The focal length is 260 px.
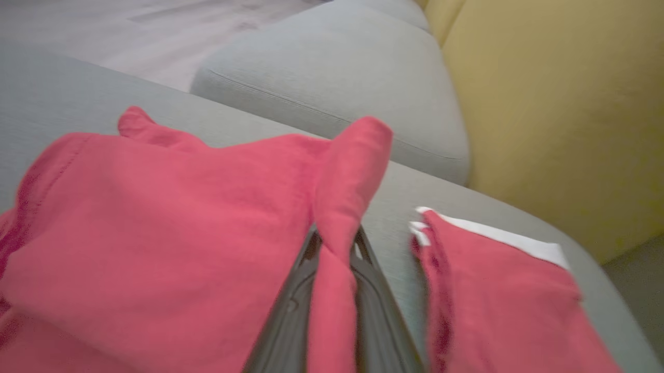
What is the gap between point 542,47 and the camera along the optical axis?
45.8 centimetres

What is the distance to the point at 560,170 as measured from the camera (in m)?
0.393

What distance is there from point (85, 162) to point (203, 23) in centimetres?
190.8

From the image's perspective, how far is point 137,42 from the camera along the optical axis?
1.167m

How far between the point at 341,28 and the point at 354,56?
0.246 m

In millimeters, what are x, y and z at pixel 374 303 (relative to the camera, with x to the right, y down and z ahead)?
(11, 25, 66)

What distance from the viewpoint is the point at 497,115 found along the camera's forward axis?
0.526 m

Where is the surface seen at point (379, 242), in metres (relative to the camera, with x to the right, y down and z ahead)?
(0.039, 0.030, 0.213)

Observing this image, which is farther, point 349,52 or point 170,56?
point 170,56

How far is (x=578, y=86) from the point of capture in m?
0.357

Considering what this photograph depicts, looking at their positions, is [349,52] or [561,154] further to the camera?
[349,52]

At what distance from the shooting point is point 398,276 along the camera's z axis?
19.4 centimetres

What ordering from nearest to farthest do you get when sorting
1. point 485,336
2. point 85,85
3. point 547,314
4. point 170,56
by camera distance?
point 485,336, point 547,314, point 85,85, point 170,56

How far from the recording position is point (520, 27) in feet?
1.836

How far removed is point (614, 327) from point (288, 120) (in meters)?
0.496

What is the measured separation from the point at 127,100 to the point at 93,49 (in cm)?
123.7

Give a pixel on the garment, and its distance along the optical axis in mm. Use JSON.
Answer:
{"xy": [339, 170], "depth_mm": 96}

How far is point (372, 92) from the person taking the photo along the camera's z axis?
489 mm
